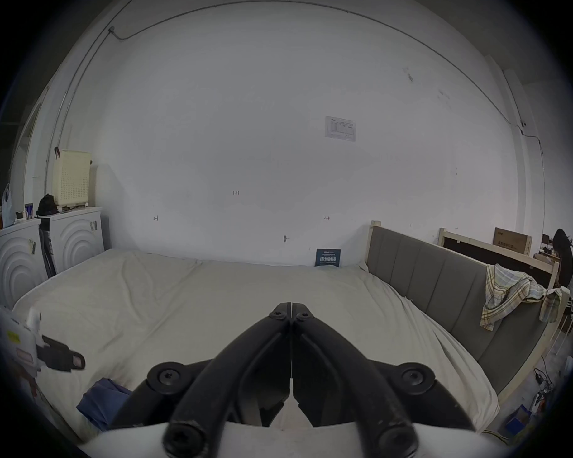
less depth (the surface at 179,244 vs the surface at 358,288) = The surface at 358,288.
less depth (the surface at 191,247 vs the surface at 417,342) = The surface at 417,342.
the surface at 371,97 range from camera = 102.8 cm.
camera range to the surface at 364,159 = 111.5 cm.
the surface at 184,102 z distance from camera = 96.4 cm.
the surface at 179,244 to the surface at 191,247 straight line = 10.7 cm.
